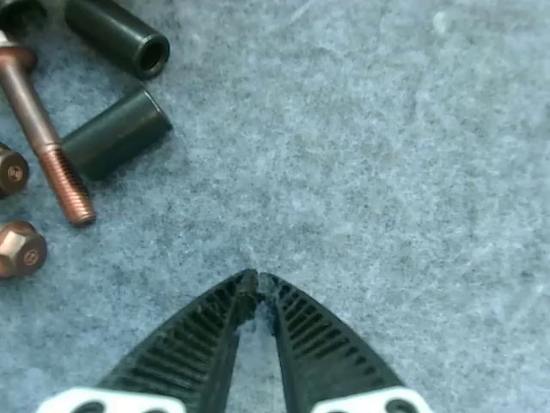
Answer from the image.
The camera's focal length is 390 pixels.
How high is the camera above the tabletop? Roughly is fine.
~139mm
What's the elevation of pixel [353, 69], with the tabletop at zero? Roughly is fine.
~0mm
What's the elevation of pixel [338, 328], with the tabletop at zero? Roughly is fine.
~35mm
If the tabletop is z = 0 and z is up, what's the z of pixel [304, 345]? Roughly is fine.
~40mm
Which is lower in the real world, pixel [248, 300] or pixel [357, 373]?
pixel [248, 300]
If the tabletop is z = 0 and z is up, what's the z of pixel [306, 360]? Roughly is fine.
~45mm
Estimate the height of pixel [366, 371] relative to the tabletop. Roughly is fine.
~49mm
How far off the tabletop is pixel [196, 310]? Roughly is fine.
~31mm
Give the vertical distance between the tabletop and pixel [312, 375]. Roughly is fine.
~50mm
